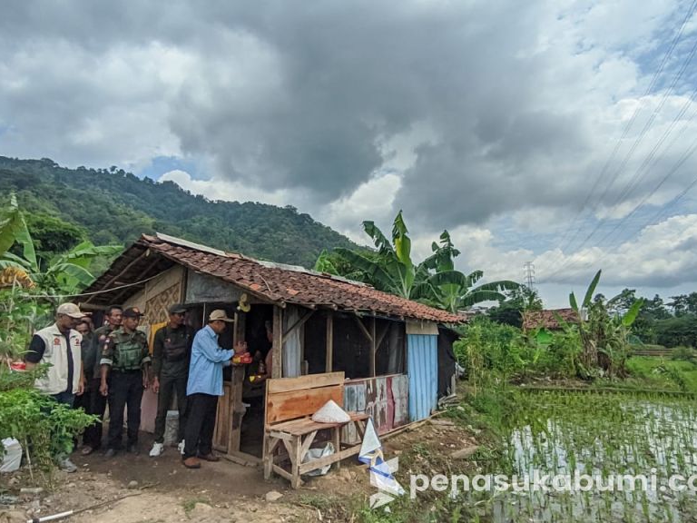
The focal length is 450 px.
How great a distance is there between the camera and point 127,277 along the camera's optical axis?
7706 millimetres

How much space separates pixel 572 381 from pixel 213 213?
56.4 m

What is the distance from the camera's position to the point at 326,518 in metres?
4.71

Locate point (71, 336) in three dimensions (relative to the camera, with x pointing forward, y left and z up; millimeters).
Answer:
(5765, 3496, -949)

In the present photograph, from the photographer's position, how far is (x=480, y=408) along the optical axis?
35.2 feet

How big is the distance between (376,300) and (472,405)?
4.78 metres

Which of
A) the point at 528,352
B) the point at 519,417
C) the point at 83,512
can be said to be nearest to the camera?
the point at 83,512

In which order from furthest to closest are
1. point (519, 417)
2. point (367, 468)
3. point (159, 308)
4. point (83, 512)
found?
point (519, 417)
point (159, 308)
point (367, 468)
point (83, 512)

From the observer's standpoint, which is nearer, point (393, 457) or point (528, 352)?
point (393, 457)

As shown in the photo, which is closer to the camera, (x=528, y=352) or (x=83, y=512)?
(x=83, y=512)

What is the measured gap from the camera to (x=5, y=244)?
22.6 feet

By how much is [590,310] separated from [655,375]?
12.3 feet

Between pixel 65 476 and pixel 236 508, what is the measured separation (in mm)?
2243

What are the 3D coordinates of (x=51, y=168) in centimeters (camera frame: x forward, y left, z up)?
(6751, 4383, 1371)

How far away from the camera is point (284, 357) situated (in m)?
6.18

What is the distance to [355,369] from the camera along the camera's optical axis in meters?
8.44

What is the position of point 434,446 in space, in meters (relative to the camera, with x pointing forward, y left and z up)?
(7.71, -1.49, -3.19)

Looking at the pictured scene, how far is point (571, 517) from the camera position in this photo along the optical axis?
5227mm

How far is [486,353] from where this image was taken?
53.7 feet

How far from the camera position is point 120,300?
844cm

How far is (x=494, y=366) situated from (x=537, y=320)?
42.7 feet

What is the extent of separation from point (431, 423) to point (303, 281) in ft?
13.8

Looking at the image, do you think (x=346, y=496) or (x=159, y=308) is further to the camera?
(x=159, y=308)
